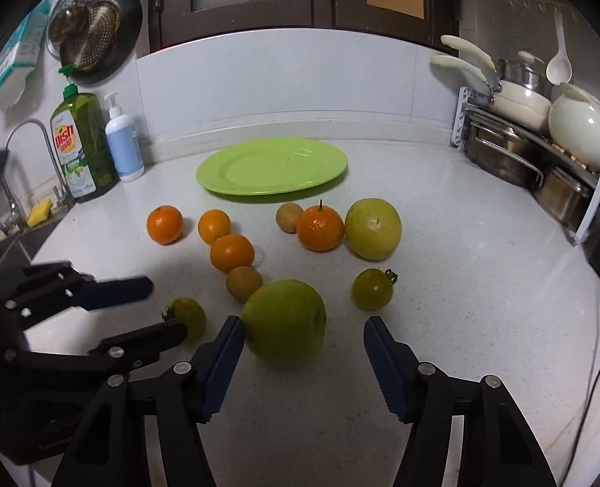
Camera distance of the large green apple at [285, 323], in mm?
The large green apple at [285, 323] sits about 110 millimeters away.

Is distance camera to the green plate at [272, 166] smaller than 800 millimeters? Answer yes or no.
yes

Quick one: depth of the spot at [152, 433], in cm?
The spot at [152, 433] sits about 9.4 centimeters away.

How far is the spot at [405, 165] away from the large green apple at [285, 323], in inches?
About 14.6 inches apart.

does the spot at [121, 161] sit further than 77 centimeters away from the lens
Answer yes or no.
no

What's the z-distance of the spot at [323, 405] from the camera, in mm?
It's 116 millimeters away.

